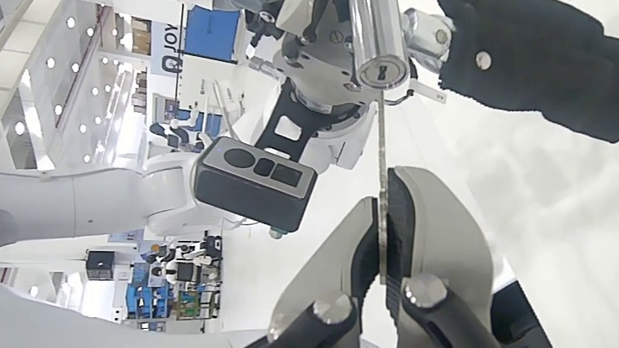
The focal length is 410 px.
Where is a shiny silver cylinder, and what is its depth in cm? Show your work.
Position in the image: (381, 62)
Opposite edges: (352, 25), (401, 20)
Size in the image = √((401 − 352)² + (25 − 20)²) = 49 px
Actual size ≈ 1.7 cm
Depth = focal length × actual size / size in the image = 410 × 1.7 / 49 = 14.2 cm
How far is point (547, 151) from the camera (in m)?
0.363
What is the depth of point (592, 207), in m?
0.321
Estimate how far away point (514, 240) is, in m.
0.382
